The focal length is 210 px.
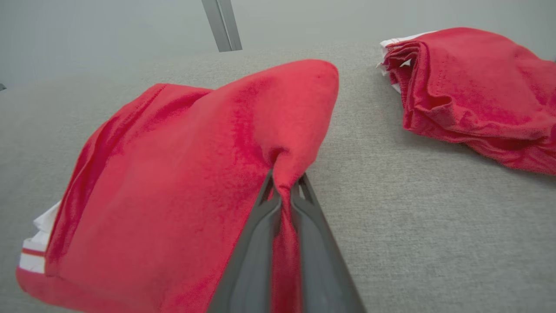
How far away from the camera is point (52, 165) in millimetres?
215

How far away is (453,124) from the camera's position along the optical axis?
14.6 centimetres

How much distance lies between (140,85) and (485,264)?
1.319 feet

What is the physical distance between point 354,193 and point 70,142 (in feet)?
1.001

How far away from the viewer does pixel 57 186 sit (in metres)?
0.196

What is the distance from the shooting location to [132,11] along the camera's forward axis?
583 millimetres

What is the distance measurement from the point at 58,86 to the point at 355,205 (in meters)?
0.504

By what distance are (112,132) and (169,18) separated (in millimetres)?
576

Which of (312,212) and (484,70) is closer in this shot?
(312,212)

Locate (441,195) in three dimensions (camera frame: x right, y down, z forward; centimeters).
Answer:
(11.7, 2.8, 14.8)

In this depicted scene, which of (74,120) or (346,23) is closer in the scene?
(74,120)

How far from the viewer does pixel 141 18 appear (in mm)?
597

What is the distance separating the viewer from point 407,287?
120 millimetres

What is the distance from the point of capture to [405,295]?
11.8 cm

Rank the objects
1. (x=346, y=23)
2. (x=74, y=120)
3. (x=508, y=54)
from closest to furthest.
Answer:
1. (x=508, y=54)
2. (x=74, y=120)
3. (x=346, y=23)

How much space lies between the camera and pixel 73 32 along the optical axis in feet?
2.095

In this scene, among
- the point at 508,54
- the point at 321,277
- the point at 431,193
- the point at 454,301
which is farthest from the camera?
the point at 508,54

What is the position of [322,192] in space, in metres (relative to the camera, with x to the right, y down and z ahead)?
(0.034, 0.027, 0.160)

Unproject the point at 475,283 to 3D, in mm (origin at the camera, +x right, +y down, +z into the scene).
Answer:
(113, 73, 116)

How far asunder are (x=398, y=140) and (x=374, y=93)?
0.071 meters

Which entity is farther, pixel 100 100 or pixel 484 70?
pixel 100 100

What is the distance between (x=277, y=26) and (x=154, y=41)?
38.1cm

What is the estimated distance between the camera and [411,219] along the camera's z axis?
0.464ft
